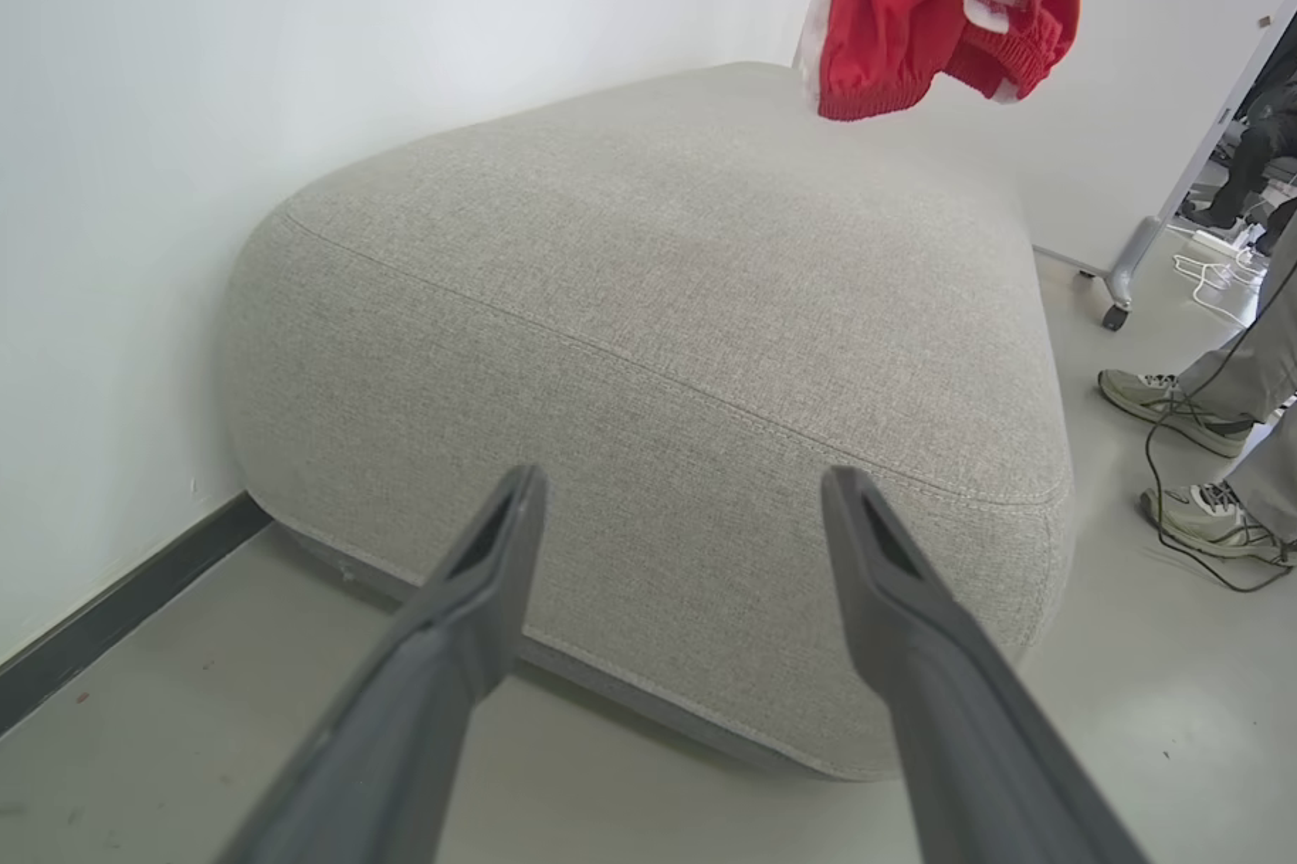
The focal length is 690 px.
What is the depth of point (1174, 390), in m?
1.257
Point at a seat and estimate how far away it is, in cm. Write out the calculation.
Pixel: (681, 274)
Endpoints: (302, 189), (1073, 548)
Size in the image = √((1073 - 302)² + (548 - 189)²) = 850 px
Real size ≈ 51.3 cm
Distance = focal length · real size / size in the image = 690 · 51.3 / 850 = 41.6 cm
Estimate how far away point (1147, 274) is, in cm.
210.1
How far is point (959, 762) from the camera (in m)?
0.073
